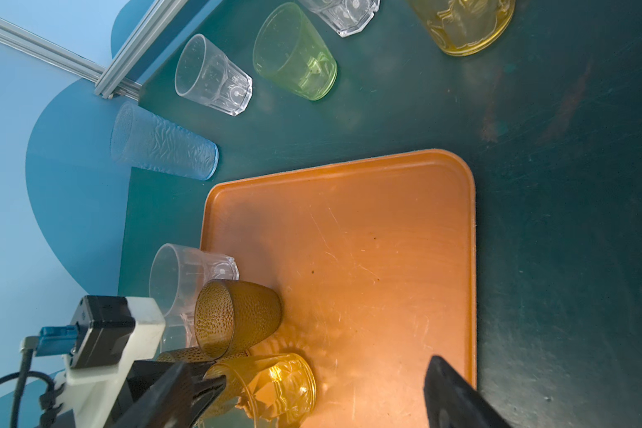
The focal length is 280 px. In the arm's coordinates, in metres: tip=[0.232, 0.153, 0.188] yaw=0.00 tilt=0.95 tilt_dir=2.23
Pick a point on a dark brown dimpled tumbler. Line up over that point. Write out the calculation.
Dark brown dimpled tumbler: at (238, 308)
Where the gripper would land: (439, 322)
Error right in the image ≈ -0.161 m
Error up in the image ≈ 0.007 m
Image right, in the arm's axes = (cos(yaw), sin(yaw)) = (cos(0.00), sin(0.00)) = (1.000, 0.000)
Image up, in the arm's axes = (-sin(yaw), cos(yaw)) = (0.000, 1.000)
Move = error right · image right + error up · image up = -0.161 · (1.000, 0.000) + 0.007 · (0.000, 1.000) = (-0.161, 0.007) m
Target = tip + move = (0.232, 0.153) + (-0.161, 0.007) = (0.071, 0.160) m
Length of the move = √((-0.161)² + 0.007²) = 0.161 m
Already lined up (within 0.02 m)? 0.161 ≥ 0.02, so no
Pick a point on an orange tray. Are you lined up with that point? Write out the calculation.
Orange tray: at (355, 236)
Where the gripper would land: (439, 322)
Error right in the image ≈ -0.072 m
Error up in the image ≈ 0.073 m
Image right, in the arm's axes = (cos(yaw), sin(yaw)) = (cos(0.00), sin(0.00)) = (1.000, 0.000)
Image up, in the arm's axes = (-sin(yaw), cos(yaw)) = (0.000, 1.000)
Move = error right · image right + error up · image up = -0.072 · (1.000, 0.000) + 0.073 · (0.000, 1.000) = (-0.072, 0.073) m
Target = tip + move = (0.232, 0.153) + (-0.072, 0.073) = (0.160, 0.226) m
Length of the move = √((-0.072)² + 0.073²) = 0.103 m
Lined up (within 0.02 m)? 0.103 ≥ 0.02, so no
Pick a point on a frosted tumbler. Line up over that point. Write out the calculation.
Frosted tumbler: at (211, 81)
Where the gripper would land: (439, 322)
Error right in the image ≈ -0.246 m
Error up in the image ≈ 0.286 m
Image right, in the arm's axes = (cos(yaw), sin(yaw)) = (cos(0.00), sin(0.00)) = (1.000, 0.000)
Image up, in the arm's axes = (-sin(yaw), cos(yaw)) = (0.000, 1.000)
Move = error right · image right + error up · image up = -0.246 · (1.000, 0.000) + 0.286 · (0.000, 1.000) = (-0.246, 0.286) m
Target = tip + move = (0.232, 0.153) + (-0.246, 0.286) = (-0.014, 0.439) m
Length of the move = √((-0.246)² + 0.286²) = 0.377 m
Already lined up (within 0.02 m)? 0.377 ≥ 0.02, so no
